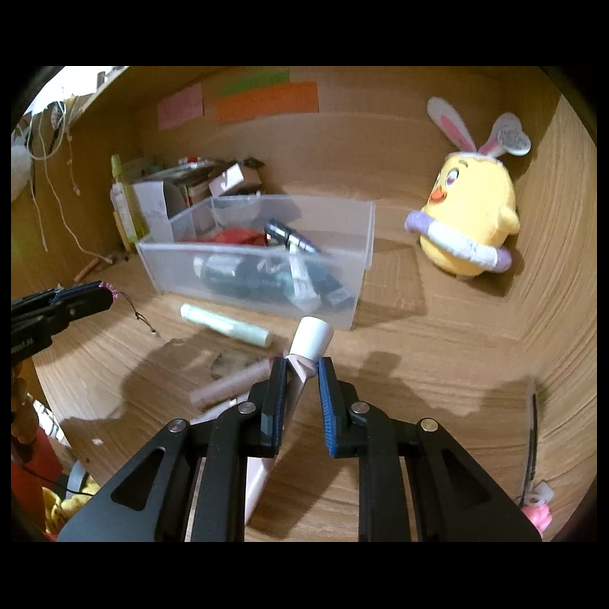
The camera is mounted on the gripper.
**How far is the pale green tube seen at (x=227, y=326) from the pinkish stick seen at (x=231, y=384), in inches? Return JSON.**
{"result_in": 2.6}

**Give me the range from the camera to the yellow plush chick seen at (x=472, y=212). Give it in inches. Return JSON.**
{"result_in": 7.2}

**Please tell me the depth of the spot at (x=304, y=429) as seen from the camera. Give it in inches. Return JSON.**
{"result_in": 5.6}

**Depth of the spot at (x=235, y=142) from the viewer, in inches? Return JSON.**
{"result_in": 13.6}

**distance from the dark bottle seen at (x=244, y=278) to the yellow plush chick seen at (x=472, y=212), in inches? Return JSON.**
{"result_in": 10.2}

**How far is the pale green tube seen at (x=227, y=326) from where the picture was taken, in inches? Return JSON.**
{"result_in": 7.9}

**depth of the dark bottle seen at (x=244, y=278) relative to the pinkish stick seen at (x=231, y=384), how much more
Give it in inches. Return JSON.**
{"result_in": 2.1}

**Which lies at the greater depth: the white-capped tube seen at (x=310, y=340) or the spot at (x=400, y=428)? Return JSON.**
{"result": "white-capped tube seen at (x=310, y=340)"}

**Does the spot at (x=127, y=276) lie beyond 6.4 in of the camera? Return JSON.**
{"result": true}

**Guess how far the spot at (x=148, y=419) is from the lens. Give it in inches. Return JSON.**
{"result_in": 5.6}

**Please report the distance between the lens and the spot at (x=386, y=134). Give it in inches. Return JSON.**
{"result_in": 10.5}

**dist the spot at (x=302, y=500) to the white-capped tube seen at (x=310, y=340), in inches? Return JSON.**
{"result_in": 4.1}

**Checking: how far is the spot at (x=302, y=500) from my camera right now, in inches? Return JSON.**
{"result_in": 4.1}

